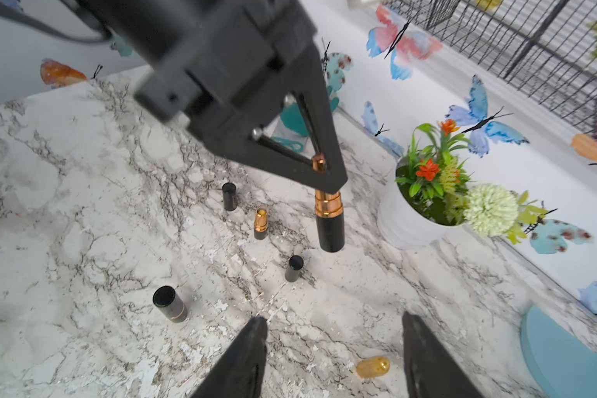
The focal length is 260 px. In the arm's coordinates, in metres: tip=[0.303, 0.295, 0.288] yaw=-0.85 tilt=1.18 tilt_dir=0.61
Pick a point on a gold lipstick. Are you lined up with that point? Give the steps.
Gold lipstick: at (329, 207)
Spot straight below the gripper: (266, 390)
Offset right in the picture ~ 0.008 m
Offset up in the picture ~ 0.074 m
Picture right, in the arm's axes = (cos(yaw), sin(yaw)) = (cos(-0.85), sin(-0.85)) = (0.660, -0.751)
Picture up, in the arm's axes = (-sin(yaw), cos(yaw)) = (0.751, 0.660)
Move = offset right * picture right + offset up * picture up = 0.008 * (0.660, -0.751) + 0.074 * (0.751, 0.660) = (0.061, 0.043) m
Goal = tip + move = (0.303, 0.295) + (0.061, 0.043) = (0.364, 0.338) m
Distance to move = sqrt(0.061**2 + 0.043**2) = 0.075 m
Lined up (within 0.02 m)? 0.075 >= 0.02, so no
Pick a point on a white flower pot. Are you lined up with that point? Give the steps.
White flower pot: at (407, 230)
Spot straight below the gripper: (266, 390)
Offset right in the picture ~ 0.170 m
Offset up in the picture ~ 0.178 m
Picture right, in the arm's axes = (cos(yaw), sin(yaw)) = (cos(-0.85), sin(-0.85)) = (0.660, -0.751)
Picture up, in the arm's axes = (-sin(yaw), cos(yaw)) = (0.751, 0.660)
Move = offset right * picture right + offset up * picture up = 0.170 * (0.660, -0.751) + 0.178 * (0.751, 0.660) = (0.246, -0.010) m
Goal = tip + move = (0.303, 0.295) + (0.246, -0.010) = (0.549, 0.285) m
Distance to move = sqrt(0.246**2 + (-0.010)**2) = 0.246 m
Lined up (within 0.02 m)? 0.246 >= 0.02, so no
